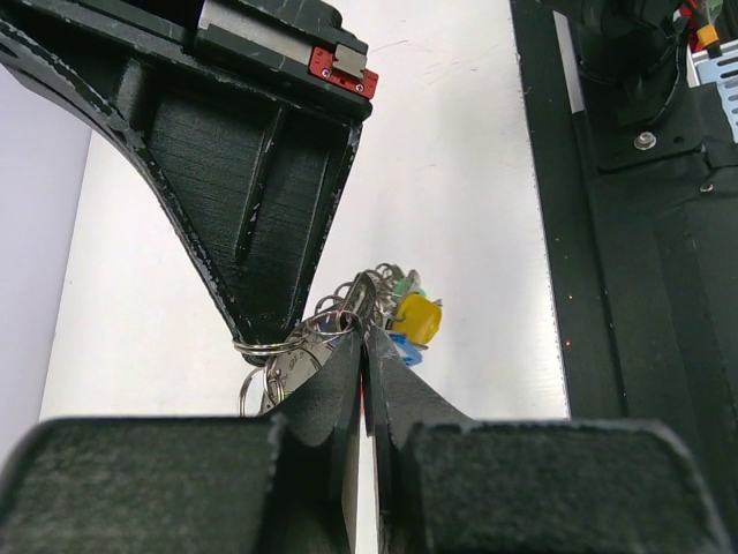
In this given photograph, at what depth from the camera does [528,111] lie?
1.315ft

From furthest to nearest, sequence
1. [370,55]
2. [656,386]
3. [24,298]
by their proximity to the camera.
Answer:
[24,298] > [370,55] > [656,386]

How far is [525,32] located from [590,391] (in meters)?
0.328

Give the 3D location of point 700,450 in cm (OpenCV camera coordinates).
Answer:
(20.7, 10.5, 28.2)

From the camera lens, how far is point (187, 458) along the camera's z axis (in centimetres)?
3.2

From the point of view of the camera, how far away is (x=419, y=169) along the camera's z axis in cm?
43.9

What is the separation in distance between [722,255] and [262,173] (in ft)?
1.035

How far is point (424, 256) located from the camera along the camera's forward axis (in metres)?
0.412

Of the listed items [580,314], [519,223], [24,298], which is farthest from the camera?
[24,298]

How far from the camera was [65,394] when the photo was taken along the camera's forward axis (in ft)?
2.037

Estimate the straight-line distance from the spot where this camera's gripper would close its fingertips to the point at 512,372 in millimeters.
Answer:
237

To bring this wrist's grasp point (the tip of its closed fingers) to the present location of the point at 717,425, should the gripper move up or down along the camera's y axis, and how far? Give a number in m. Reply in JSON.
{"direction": "down", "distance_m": 0.071}

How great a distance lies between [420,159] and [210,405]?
0.339 metres

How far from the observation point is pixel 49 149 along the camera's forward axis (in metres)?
0.708

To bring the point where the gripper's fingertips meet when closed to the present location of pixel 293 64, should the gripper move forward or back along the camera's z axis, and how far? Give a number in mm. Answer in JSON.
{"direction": "back", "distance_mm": 29}

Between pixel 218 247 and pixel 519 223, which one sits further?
pixel 519 223

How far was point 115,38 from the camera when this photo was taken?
0.368 feet

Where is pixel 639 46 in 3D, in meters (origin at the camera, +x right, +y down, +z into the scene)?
(0.185, -0.164, 0.309)

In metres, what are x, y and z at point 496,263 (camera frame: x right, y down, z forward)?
(0.105, -0.017, 0.380)

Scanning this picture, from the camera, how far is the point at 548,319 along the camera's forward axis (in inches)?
13.78

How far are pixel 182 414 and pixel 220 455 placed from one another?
0.529m

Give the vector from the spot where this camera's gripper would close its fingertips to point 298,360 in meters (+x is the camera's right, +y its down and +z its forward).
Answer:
(-0.023, 0.009, 0.003)

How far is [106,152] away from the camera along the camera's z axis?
729 mm

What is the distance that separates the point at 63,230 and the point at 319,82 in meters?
0.755

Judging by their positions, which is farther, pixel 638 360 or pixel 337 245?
pixel 337 245

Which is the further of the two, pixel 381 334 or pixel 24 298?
pixel 24 298
